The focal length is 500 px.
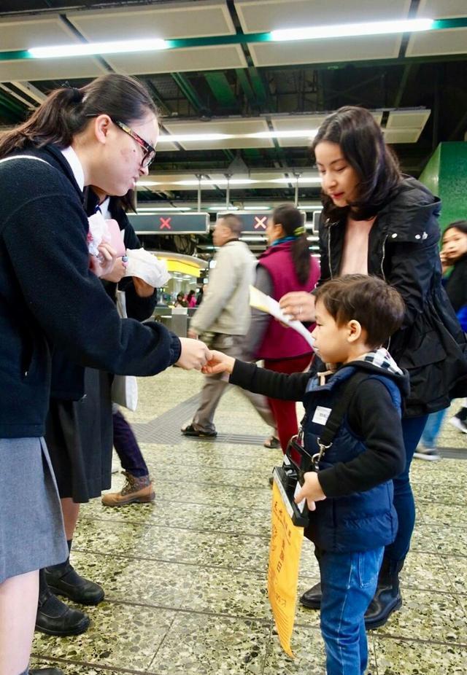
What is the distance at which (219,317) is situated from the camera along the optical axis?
3.61 meters

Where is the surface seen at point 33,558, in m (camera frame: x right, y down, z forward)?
(-0.41, 0.45, 1.03)

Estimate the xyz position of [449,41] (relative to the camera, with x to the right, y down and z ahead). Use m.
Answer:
(2.29, -3.13, 5.33)

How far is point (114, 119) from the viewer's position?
1164 mm

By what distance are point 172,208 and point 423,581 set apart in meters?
13.5

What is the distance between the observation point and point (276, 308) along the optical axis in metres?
1.63

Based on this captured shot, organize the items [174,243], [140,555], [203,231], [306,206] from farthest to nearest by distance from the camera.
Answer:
[174,243], [306,206], [203,231], [140,555]

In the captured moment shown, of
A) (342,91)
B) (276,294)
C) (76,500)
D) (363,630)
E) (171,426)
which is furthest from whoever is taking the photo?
(342,91)

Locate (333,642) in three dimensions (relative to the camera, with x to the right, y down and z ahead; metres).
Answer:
(0.23, 0.71, 1.17)

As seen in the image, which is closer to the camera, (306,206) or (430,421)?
(430,421)

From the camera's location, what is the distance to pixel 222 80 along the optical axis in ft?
25.6

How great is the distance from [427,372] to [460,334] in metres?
0.18

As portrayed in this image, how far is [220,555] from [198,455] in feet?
4.43

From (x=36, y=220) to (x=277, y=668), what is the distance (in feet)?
4.39

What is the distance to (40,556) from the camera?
3.41 ft

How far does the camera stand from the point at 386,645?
153cm

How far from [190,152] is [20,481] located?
1187 cm

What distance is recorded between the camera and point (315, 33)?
515cm

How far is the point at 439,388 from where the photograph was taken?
4.73 ft

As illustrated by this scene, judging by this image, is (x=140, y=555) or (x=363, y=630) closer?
(x=363, y=630)

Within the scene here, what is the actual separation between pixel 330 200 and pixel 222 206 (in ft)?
43.8

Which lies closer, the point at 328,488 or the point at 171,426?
the point at 328,488

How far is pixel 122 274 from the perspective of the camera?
154cm
